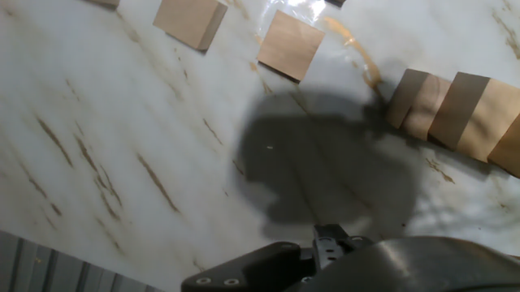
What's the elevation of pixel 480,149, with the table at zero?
0.118 m

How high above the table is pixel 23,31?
0.000 m

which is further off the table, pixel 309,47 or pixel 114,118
pixel 309,47

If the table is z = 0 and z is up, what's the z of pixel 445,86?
0.061 m

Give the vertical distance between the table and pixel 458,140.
0.118 m

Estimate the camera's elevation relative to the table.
0.408 m

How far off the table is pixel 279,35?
0.045 m

